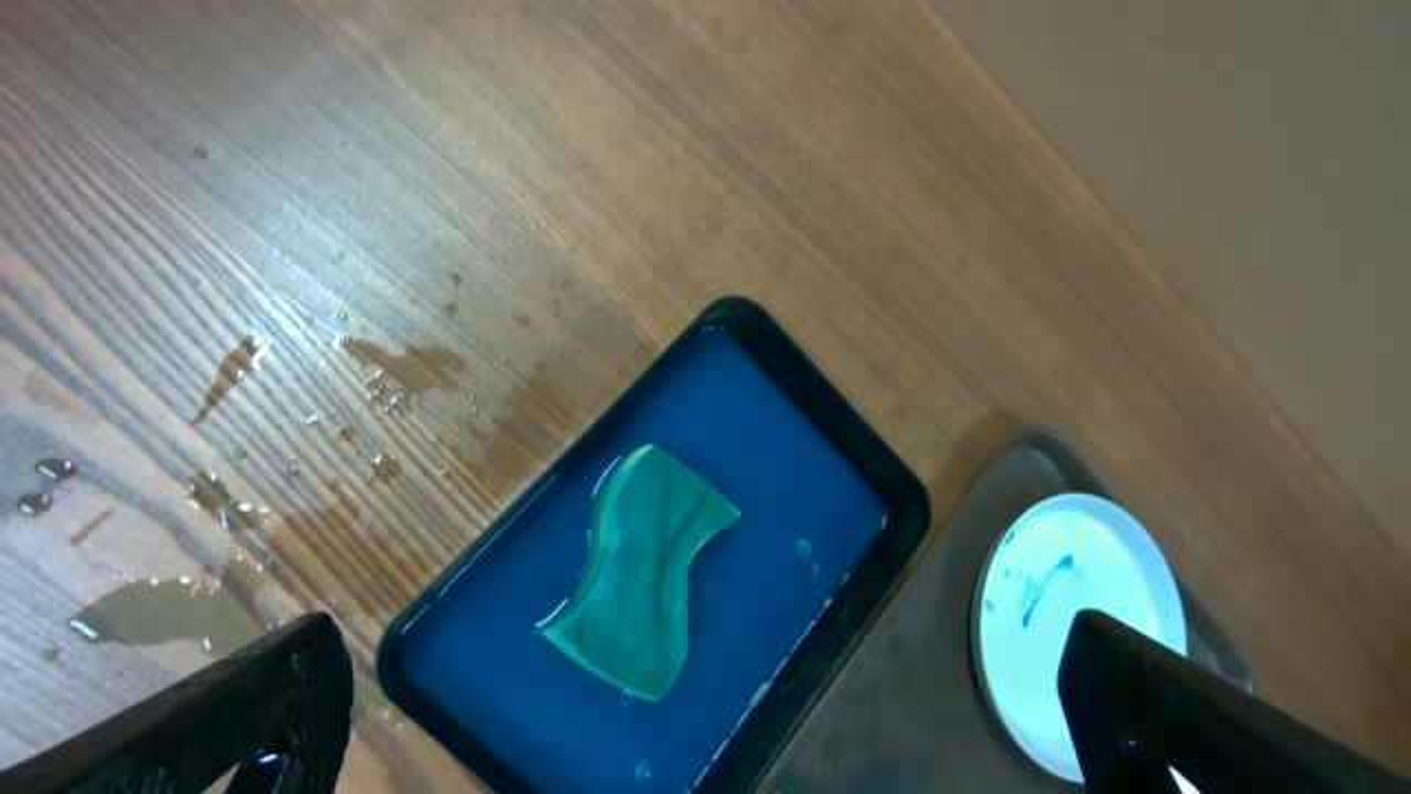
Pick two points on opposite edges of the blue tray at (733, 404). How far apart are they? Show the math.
Actual size ≈ 20.0 cm
Edge pixels: (546, 472), (797, 724)
Size in pixels = √((797 - 546)² + (724 - 472)²) = 356 px
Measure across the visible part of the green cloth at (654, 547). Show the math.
Actual size ≈ 11.9 cm
Edge pixels: (598, 674), (689, 469)
Size in pixels = √((689 - 598)² + (674 - 469)²) = 224 px
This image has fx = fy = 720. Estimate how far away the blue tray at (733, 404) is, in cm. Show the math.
Depth = focal length · actual size / size in pixels = 720 · 20.0 / 356 = 40.4 cm
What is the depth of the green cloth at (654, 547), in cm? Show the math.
Depth = focal length · actual size / size in pixels = 720 · 11.9 / 224 = 38.2 cm
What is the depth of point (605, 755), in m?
0.369
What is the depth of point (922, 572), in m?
0.458
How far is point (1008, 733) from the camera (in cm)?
45.5
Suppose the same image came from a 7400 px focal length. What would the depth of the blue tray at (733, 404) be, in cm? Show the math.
Depth = focal length · actual size / size in pixels = 7400 · 20.0 / 356 = 415.7 cm
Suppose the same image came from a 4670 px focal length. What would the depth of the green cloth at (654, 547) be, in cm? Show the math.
Depth = focal length · actual size / size in pixels = 4670 · 11.9 / 224 = 248.1 cm
